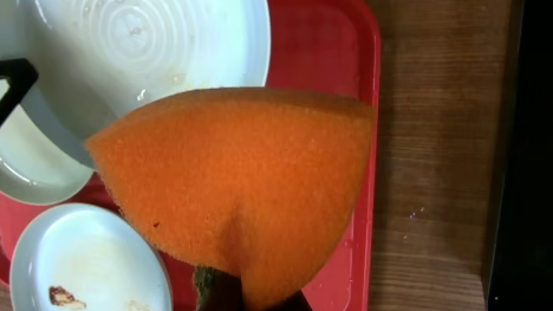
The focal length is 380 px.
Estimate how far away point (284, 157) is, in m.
0.073
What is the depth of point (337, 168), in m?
0.073
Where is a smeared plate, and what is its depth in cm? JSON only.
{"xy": [89, 283], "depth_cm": 38.7}
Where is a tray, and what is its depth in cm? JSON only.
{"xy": [325, 32], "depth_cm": 28.0}
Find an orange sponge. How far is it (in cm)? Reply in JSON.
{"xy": [231, 164], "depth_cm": 7.4}
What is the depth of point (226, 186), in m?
0.074
